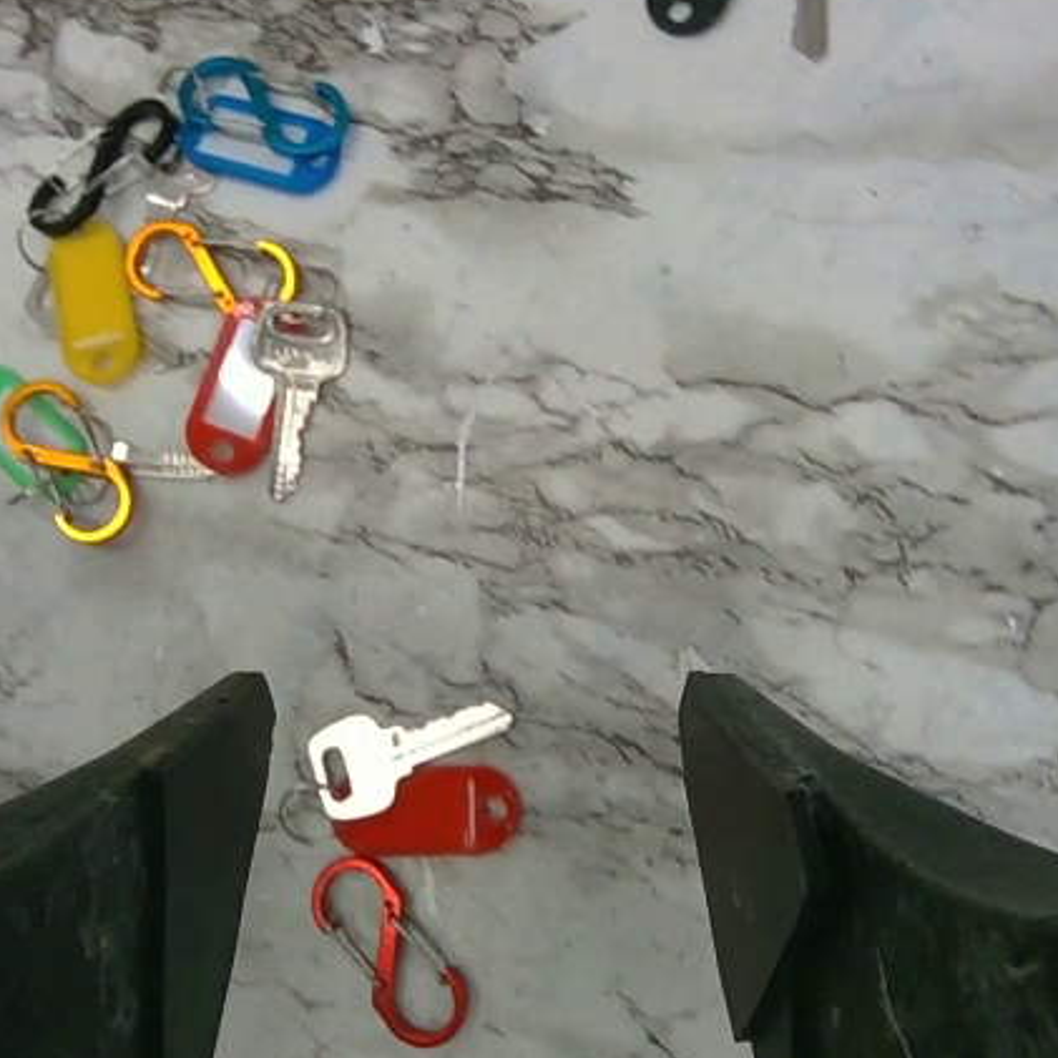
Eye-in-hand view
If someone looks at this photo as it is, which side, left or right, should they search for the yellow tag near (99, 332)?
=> left
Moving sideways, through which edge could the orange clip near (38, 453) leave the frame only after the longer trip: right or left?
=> right
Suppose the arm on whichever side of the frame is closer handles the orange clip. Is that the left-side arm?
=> yes
